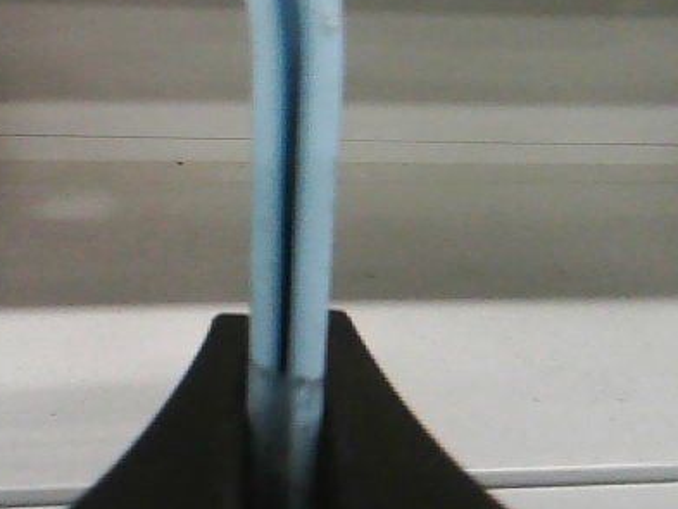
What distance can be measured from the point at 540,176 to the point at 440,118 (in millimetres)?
89

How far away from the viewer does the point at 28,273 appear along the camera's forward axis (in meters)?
0.51

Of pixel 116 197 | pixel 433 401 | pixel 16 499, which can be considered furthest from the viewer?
pixel 116 197

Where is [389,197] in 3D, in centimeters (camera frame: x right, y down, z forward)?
(3.7, -4.2, 62.7)

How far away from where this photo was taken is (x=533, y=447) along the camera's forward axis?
0.43 meters

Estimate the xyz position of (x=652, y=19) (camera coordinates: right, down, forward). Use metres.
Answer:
(0.244, -0.183, 0.666)

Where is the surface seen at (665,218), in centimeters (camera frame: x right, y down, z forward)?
(23.0, -2.7, 62.2)

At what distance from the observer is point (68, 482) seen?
1.424 feet

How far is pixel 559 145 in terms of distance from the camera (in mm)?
695

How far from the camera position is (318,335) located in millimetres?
102

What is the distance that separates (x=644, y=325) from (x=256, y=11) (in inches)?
17.96

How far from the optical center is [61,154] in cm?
64.6

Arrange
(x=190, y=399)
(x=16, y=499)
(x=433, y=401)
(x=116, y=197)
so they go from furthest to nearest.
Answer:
(x=116, y=197) → (x=433, y=401) → (x=16, y=499) → (x=190, y=399)

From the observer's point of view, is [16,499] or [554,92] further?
[554,92]

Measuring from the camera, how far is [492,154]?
69.8 cm

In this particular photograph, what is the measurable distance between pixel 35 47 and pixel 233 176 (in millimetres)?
177

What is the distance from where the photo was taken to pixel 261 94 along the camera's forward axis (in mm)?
93

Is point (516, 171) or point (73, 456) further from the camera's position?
point (516, 171)

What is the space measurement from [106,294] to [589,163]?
16.18 inches

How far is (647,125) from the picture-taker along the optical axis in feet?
2.32

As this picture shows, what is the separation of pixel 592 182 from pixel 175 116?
0.33 m

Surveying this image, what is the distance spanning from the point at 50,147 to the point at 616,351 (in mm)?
428

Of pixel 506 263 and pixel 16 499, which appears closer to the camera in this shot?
pixel 16 499
